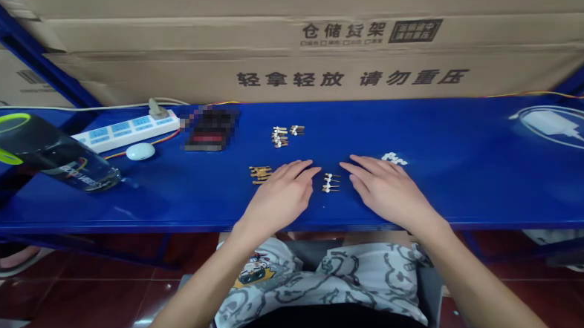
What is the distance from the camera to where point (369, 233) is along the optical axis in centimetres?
56.9

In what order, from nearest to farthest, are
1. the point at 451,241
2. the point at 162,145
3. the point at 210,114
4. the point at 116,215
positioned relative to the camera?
1. the point at 451,241
2. the point at 116,215
3. the point at 162,145
4. the point at 210,114

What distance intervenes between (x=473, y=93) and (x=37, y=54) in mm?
932

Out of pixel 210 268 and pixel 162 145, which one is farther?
pixel 162 145

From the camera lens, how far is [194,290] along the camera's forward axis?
303 millimetres

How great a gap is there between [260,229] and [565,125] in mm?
629

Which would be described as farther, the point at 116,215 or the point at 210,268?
the point at 116,215

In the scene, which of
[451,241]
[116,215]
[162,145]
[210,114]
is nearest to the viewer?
[451,241]

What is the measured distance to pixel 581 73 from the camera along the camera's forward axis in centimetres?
51.1

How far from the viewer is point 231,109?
556mm

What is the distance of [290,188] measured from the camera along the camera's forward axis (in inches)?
13.21

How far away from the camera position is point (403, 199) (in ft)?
1.058

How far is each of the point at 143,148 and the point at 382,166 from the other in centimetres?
44.6

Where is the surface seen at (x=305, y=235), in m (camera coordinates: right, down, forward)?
(0.051, 0.364, 0.931)

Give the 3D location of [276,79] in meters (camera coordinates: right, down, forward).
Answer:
(-0.033, -0.244, 0.501)

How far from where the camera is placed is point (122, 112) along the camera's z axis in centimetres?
57.4

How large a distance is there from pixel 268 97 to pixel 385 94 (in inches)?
10.99

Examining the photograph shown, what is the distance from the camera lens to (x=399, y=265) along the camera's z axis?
0.507 metres

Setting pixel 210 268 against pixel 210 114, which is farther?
pixel 210 114

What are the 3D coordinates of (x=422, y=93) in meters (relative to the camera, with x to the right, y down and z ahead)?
(0.311, -0.225, 0.558)

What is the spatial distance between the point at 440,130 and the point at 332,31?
0.386 metres

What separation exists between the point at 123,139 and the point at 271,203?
14.48 inches

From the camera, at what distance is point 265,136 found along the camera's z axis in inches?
19.84
